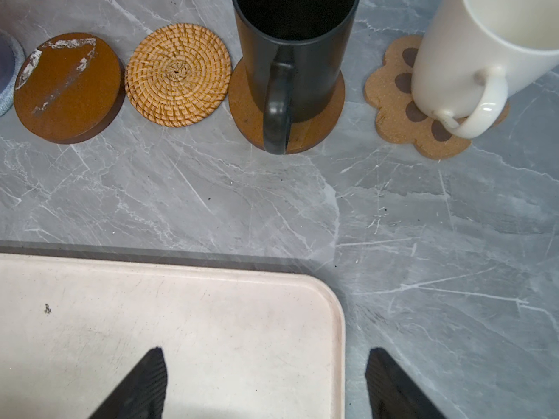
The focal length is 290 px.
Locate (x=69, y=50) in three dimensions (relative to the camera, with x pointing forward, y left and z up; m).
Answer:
(0.279, 0.213, 0.150)

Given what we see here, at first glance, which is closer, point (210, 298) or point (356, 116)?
point (210, 298)

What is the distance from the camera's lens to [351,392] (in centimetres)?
23.0

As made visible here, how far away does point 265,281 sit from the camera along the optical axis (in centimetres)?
24.2

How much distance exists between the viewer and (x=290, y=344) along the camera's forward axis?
234mm

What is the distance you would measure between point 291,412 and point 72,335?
19.2cm

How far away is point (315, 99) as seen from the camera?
0.231 m

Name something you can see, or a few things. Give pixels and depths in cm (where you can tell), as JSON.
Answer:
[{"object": "cream cup", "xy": [507, 28]}, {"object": "glossy brown coaster", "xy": [68, 87], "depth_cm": 27.2}, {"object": "paw coaster", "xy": [389, 85], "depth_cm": 26.9}, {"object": "black cup", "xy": [293, 33]}]

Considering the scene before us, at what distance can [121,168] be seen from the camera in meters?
0.268

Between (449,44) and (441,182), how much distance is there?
111 mm

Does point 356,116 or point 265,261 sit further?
point 356,116

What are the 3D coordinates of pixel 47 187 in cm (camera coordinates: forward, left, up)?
(26.7, 22.3, 2.0)

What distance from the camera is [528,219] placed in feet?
0.817

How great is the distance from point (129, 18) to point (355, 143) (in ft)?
0.887

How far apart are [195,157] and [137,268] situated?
0.106 metres

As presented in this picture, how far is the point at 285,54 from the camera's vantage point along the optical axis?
0.173 m

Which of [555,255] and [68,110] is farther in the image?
[68,110]

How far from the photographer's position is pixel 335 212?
10.06 inches
